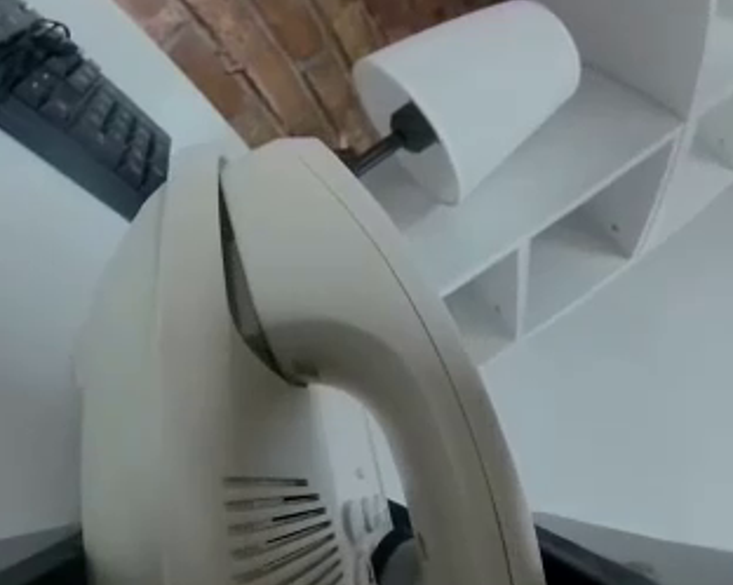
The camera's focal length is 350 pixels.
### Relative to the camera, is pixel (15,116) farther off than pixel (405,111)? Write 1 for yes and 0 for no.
0

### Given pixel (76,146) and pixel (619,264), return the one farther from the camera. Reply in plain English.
Pixel (619,264) is the more distant one.

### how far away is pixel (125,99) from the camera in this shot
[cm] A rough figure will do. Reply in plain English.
I'd say 24 cm.

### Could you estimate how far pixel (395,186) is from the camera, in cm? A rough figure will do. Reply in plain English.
It's about 43 cm away.

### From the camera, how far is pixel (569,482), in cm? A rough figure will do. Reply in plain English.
The camera is 63 cm from pixel (569,482).

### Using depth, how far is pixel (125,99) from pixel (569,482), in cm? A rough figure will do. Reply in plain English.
Around 91 cm, point to point.

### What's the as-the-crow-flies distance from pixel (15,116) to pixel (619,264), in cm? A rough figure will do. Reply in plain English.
Approximately 74 cm.

